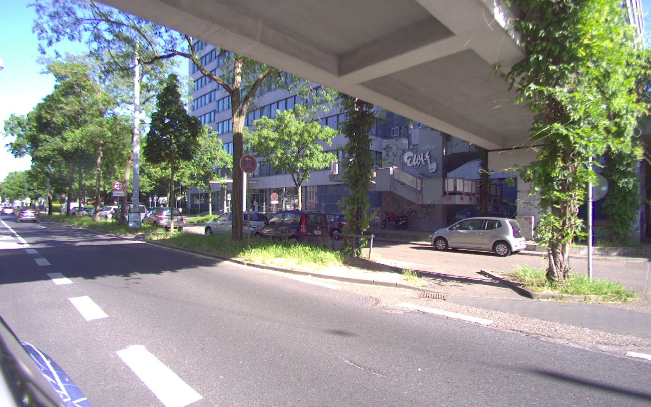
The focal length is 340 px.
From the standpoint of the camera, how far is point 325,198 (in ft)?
127

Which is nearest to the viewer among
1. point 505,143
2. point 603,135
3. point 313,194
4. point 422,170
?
point 603,135

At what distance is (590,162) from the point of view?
700cm

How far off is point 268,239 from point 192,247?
9.65 feet

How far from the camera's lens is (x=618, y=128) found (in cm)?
621

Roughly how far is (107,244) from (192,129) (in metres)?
6.19

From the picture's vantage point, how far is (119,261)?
32.2ft

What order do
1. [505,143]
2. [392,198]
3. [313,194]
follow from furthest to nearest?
[313,194] → [392,198] → [505,143]

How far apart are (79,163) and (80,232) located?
35.4 feet

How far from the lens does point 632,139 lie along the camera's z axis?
18.6 feet

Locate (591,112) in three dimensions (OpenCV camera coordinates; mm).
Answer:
(5145, -1661, 6414)

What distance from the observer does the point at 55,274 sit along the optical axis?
7.71 metres

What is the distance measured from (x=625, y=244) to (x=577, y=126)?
35.1 feet

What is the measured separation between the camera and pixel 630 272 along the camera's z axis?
31.0 feet

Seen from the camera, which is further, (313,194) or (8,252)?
(313,194)

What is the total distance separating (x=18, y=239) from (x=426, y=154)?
858 inches

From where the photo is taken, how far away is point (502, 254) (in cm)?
1281

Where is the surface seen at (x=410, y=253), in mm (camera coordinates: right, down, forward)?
(3572, 1992, 13497)

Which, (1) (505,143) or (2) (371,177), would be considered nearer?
(2) (371,177)

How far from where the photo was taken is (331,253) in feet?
31.4

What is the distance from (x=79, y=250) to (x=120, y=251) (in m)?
1.45

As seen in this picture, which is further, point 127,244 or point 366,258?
point 127,244

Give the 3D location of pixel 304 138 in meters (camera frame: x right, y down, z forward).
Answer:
(-1.23, -4.85, 26.29)
